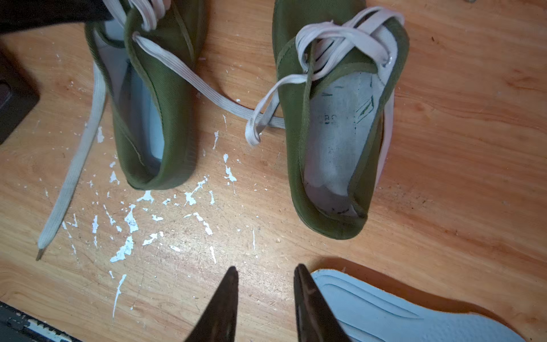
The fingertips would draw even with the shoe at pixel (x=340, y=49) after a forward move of 10.0 centimeters.
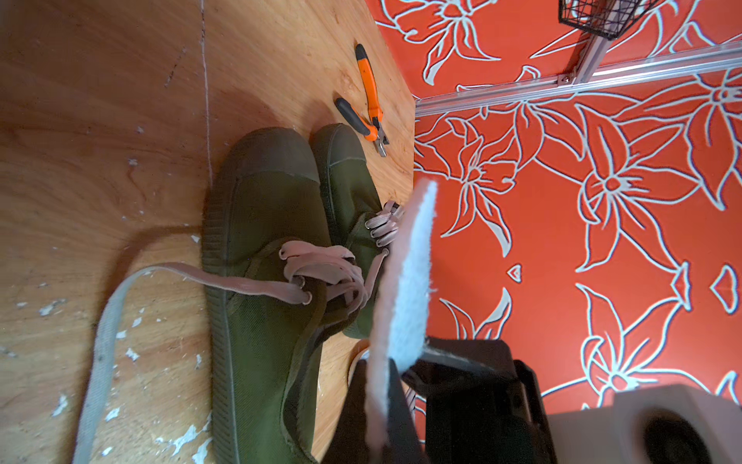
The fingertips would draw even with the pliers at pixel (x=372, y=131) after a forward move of 37.0 centimeters.
